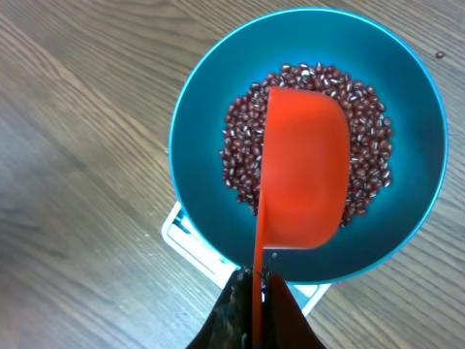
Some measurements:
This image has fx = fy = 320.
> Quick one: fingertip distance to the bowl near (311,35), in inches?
Around 6.8 inches to the bowl near (311,35).
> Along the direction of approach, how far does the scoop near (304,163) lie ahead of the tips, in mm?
18 millimetres or so.
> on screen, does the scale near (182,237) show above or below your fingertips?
In the photo, the scale near (182,237) is above the fingertips.
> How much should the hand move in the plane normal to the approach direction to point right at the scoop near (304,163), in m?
To center the scoop near (304,163) on the tool axis, the gripper moves 0.012 metres to the right and 0.033 metres up.
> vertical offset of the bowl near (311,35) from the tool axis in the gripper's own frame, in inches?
For the arm to point straight at the bowl near (311,35), its up/down shift in the gripper's own frame is 2.7 inches up.
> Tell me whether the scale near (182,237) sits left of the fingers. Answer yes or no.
Yes.
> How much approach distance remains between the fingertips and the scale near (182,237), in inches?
Close to 6.7 inches.
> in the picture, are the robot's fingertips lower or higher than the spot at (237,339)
The robot's fingertips are higher in the picture.
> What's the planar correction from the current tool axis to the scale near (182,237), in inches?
In gripper coordinates, pointing the fingers straight at the scale near (182,237) calls for a shift of 3.1 inches to the left and 4.1 inches down.
